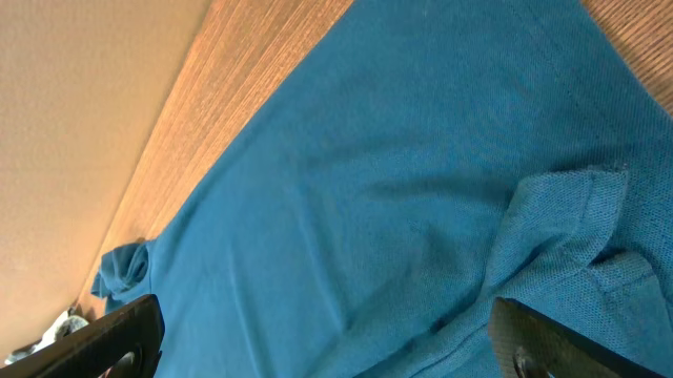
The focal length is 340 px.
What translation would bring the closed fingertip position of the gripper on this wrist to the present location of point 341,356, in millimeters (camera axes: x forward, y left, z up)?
(157, -6, -90)

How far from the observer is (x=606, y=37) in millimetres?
152

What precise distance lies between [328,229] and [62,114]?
0.329m

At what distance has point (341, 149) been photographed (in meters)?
0.250

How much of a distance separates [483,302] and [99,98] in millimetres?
423

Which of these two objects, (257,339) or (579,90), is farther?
(257,339)

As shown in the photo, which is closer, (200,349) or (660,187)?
(660,187)

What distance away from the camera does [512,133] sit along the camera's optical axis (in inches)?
6.99

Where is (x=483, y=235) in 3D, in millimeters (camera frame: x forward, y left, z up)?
(186, -82, -26)

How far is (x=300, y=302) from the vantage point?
27.9cm

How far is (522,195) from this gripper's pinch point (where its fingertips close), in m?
0.106

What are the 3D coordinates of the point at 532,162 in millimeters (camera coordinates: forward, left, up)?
(171, -101, 13)

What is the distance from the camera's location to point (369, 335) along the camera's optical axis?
0.235m

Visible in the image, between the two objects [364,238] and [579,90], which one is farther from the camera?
[364,238]

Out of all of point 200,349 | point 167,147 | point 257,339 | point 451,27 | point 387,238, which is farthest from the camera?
point 167,147

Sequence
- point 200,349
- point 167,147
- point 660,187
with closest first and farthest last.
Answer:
point 660,187 → point 200,349 → point 167,147

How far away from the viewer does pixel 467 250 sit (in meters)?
0.192

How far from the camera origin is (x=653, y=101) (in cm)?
14.3

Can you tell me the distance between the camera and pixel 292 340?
285mm

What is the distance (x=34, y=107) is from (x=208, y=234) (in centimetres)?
21.7

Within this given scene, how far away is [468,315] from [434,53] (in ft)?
0.504

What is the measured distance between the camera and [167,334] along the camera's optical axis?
42.8cm

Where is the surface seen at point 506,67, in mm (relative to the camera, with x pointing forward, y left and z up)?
(179, -91, 64)

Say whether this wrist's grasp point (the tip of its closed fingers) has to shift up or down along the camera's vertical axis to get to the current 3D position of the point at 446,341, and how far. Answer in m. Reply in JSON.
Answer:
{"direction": "down", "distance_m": 0.056}

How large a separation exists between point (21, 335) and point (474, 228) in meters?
0.905

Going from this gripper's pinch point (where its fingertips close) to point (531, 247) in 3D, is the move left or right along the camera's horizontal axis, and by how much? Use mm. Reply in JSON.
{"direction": "right", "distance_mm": 92}

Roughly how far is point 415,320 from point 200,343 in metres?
0.276
